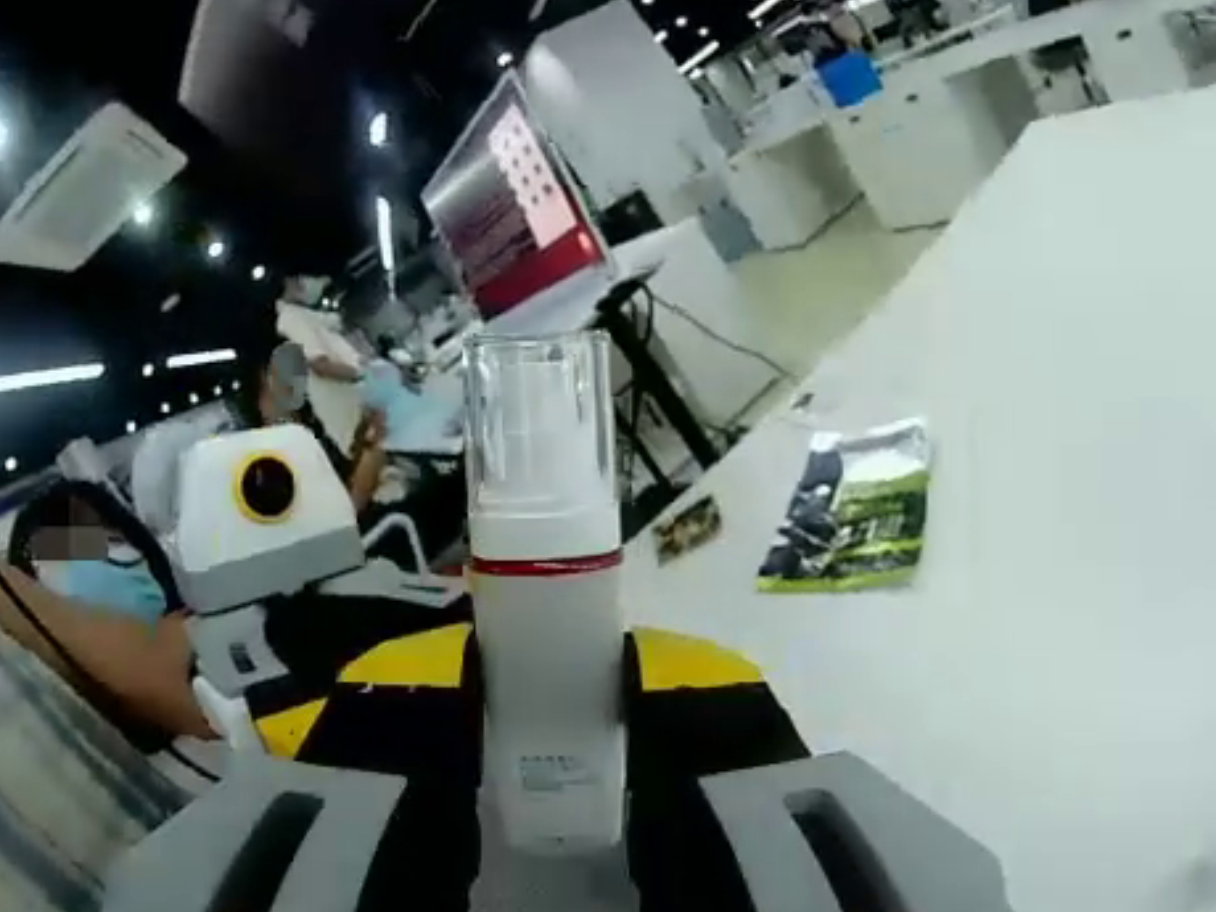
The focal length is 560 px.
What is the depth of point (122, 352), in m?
3.95
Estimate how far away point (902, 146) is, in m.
2.14
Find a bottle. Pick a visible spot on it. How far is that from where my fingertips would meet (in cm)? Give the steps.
Where the fingertips would meet: at (598, 614), depth ≈ 12.8 cm
Bottle: at (543, 611), depth ≈ 9.3 cm
Forward = object depth − fingertip depth = 9.3 − 12.8 = -3.5 cm
Right of the fingertips ≈ -1.3 cm
Down from the fingertips ≈ -1.5 cm
Distance = √(forward² + right² + down²) = √((-3.5)² + (-1.3)² + (-1.5)²) = 4.0 cm
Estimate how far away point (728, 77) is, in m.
4.67
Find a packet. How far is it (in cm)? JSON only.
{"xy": [852, 511], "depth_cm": 33.2}
